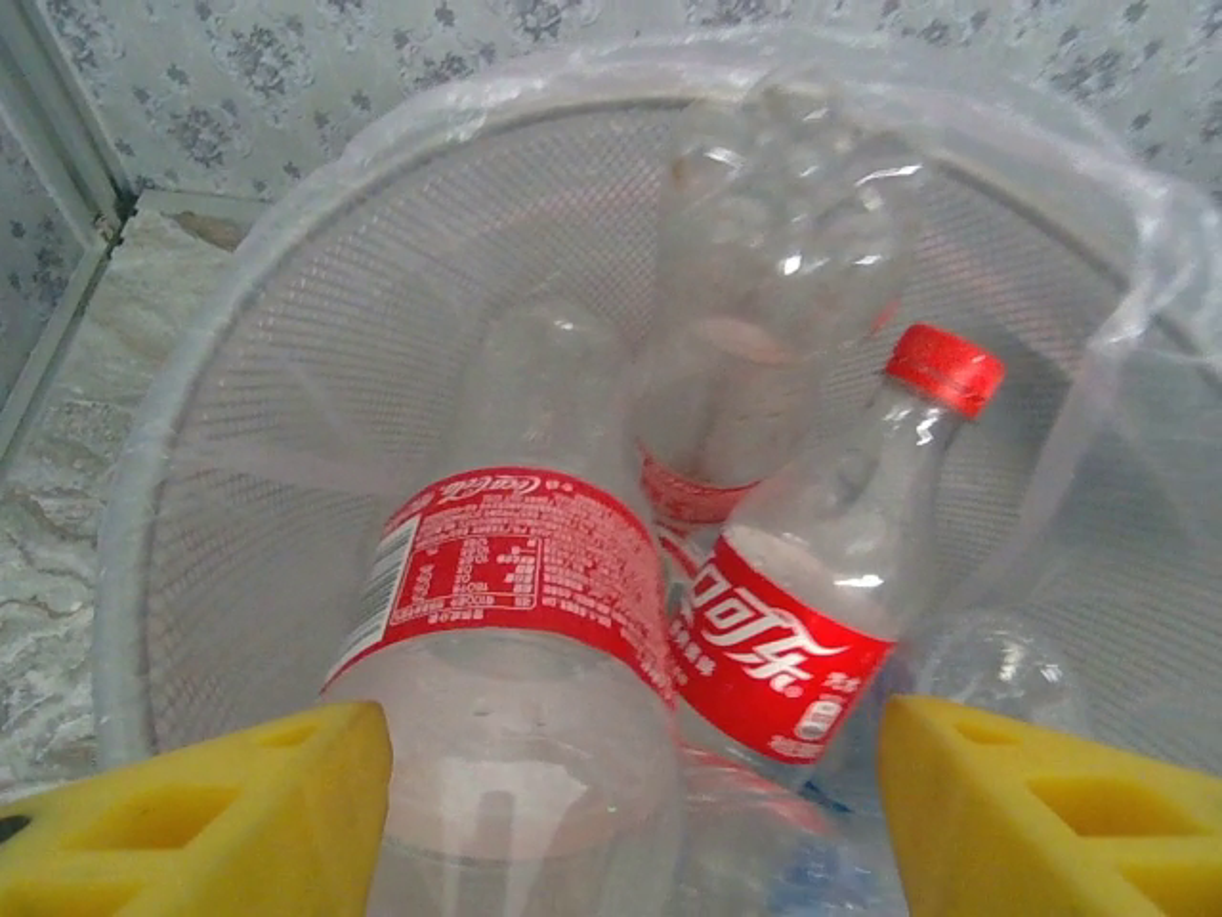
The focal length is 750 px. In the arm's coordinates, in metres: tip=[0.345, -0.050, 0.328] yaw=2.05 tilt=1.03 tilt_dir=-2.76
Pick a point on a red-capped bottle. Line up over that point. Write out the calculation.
Red-capped bottle: pixel (816, 577)
Going straight down, the gripper lands at: (524, 889)
Error right in the picture ≈ 0.068 m
Error up in the picture ≈ 0.066 m
Picture right, in the arm's axes = (cos(yaw), sin(yaw)) = (cos(2.05), sin(2.05)) = (-0.461, 0.887)
Picture up, in the arm's axes = (-sin(yaw), cos(yaw)) = (-0.887, -0.461)
Move = error right × picture right + error up × picture up = 0.068 × (-0.461, 0.887) + 0.066 × (-0.887, -0.461) = (-0.090, 0.030) m
New position = tip + move = (0.345, -0.050) + (-0.090, 0.030) = (0.255, -0.020) m
Length of the move = √((-0.090)² + 0.030²) = 0.095 m
Lined up before the move (within 0.02 m)? 0.095 ≥ 0.02, so no
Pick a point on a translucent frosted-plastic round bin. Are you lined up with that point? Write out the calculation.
Translucent frosted-plastic round bin: pixel (1037, 234)
Going straight down, the gripper lands at: (524, 889)
Error right in the picture ≈ 0.117 m
Error up in the picture ≈ 0.141 m
Picture right, in the arm's axes = (cos(yaw), sin(yaw)) = (cos(2.05), sin(2.05)) = (-0.461, 0.887)
Picture up, in the arm's axes = (-sin(yaw), cos(yaw)) = (-0.887, -0.461)
Move = error right × picture right + error up × picture up = 0.117 × (-0.461, 0.887) + 0.141 × (-0.887, -0.461) = (-0.179, 0.039) m
New position = tip + move = (0.345, -0.050) + (-0.179, 0.039) = (0.166, -0.011) m
Length of the move = √((-0.179)² + 0.039²) = 0.183 m
Lined up (within 0.02 m)? 0.183 ≥ 0.02, so no
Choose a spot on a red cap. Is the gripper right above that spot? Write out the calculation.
Red cap: pixel (936, 362)
Going straight down, the gripper lands at: (524, 889)
Error right in the picture ≈ 0.094 m
Error up in the picture ≈ 0.114 m
Picture right, in the arm's axes = (cos(yaw), sin(yaw)) = (cos(2.05), sin(2.05)) = (-0.461, 0.887)
Picture up, in the arm's axes = (-sin(yaw), cos(yaw)) = (-0.887, -0.461)
Move = error right × picture right + error up × picture up = 0.094 × (-0.461, 0.887) + 0.114 × (-0.887, -0.461) = (-0.144, 0.031) m
New position = tip + move = (0.345, -0.050) + (-0.144, 0.031) = (0.201, -0.019) m
Length of the move = √((-0.144)² + 0.031²) = 0.147 m
Lined up (within 0.02 m)? 0.147 ≥ 0.02, so no
